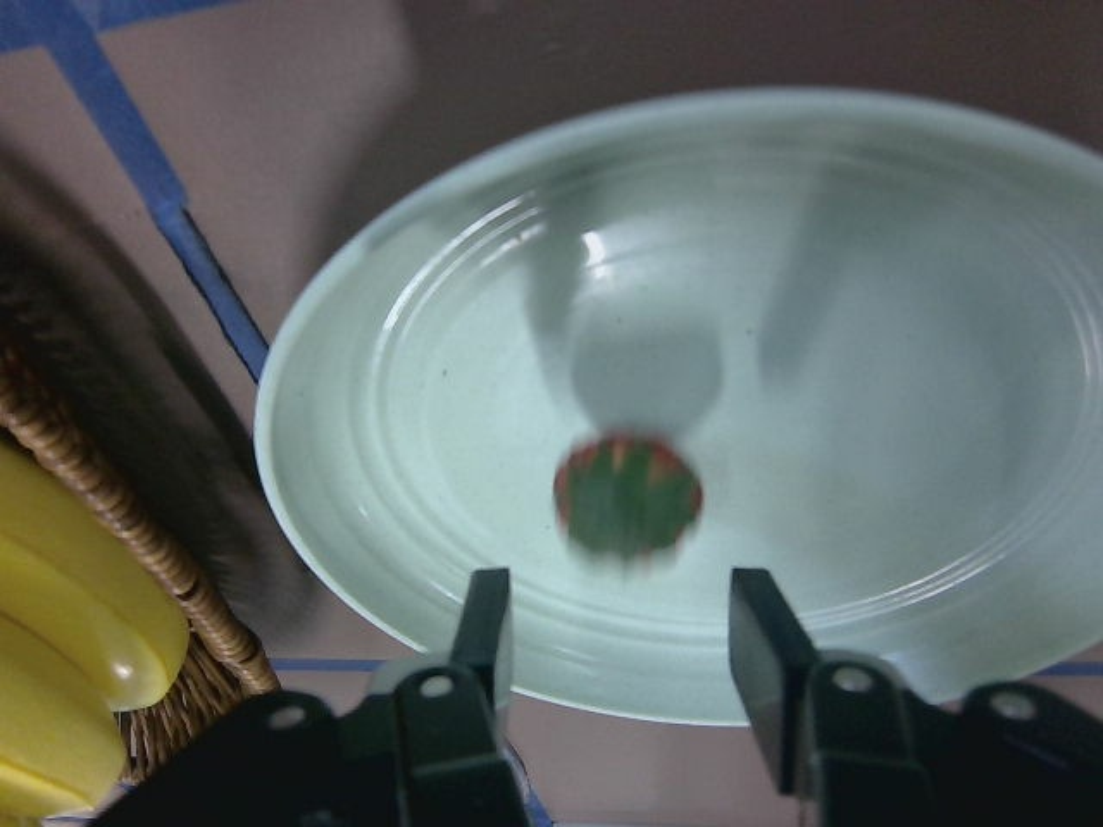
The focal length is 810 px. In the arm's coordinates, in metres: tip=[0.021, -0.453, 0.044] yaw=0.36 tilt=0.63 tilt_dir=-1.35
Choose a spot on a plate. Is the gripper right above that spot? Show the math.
Plate: at (829, 288)
Spot straight below the gripper: (631, 463)
Error right in the image ≈ 0.034 m
Error up in the image ≈ 0.050 m
Image right, in the arm's axes = (cos(yaw), sin(yaw)) = (cos(0.36), sin(0.36)) = (0.936, 0.352)
Image up, in the arm's axes = (-sin(yaw), cos(yaw)) = (-0.352, 0.936)
Move = error right × image right + error up × image up = 0.034 × (0.936, 0.352) + 0.050 × (-0.352, 0.936) = (0.014, 0.059) m
Target = tip + move = (0.021, -0.453) + (0.014, 0.059) = (0.035, -0.394) m
Length of the move = √(0.014² + 0.059²) = 0.061 m
Lined up (within 0.02 m)? 0.061 ≥ 0.02, so no
